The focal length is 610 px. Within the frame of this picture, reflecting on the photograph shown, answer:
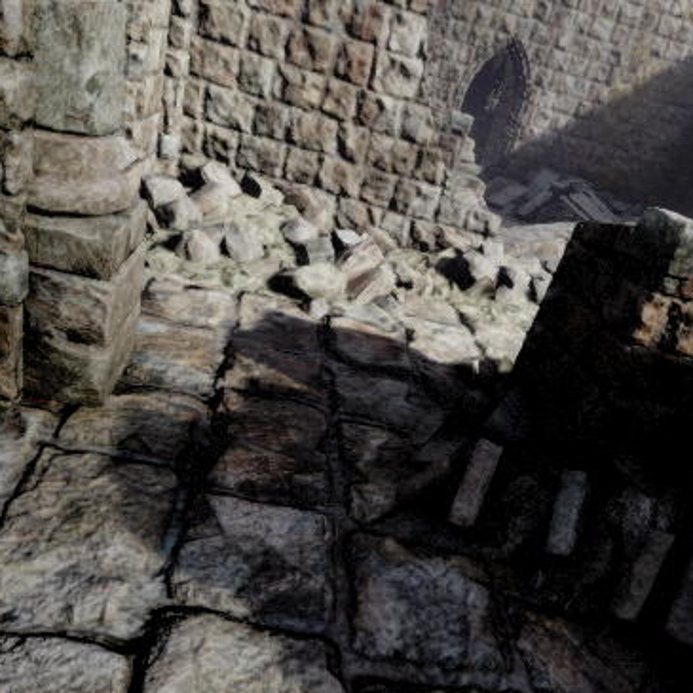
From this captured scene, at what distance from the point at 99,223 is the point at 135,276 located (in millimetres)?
727

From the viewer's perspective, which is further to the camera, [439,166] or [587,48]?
[587,48]

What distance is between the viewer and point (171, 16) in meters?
7.79

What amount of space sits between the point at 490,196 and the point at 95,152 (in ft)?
50.8

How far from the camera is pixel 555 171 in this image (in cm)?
1907

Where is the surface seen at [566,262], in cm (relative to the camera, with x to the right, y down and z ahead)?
(169, -62, 485)

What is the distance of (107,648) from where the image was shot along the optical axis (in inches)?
98.9

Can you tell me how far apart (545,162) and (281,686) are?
1879cm

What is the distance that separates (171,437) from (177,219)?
401 cm

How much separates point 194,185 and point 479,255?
4.14m

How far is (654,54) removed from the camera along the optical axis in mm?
17966

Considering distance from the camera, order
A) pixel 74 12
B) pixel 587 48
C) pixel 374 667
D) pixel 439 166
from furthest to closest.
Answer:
pixel 587 48 → pixel 439 166 → pixel 74 12 → pixel 374 667

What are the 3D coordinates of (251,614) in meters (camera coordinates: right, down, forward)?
(-0.48, 1.34, 2.88)

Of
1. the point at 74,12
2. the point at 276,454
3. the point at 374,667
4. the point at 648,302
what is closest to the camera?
the point at 374,667

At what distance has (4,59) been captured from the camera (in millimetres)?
3100

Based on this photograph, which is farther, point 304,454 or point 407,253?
point 407,253

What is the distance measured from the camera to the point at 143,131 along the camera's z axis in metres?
7.42

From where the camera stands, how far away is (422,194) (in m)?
9.09

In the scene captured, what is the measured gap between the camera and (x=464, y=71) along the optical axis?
1778 cm

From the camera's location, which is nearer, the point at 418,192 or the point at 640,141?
the point at 418,192

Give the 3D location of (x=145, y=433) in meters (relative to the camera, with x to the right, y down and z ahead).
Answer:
(-1.36, 0.60, 4.00)

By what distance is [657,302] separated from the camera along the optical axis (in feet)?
12.4

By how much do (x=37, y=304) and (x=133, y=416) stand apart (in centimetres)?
95
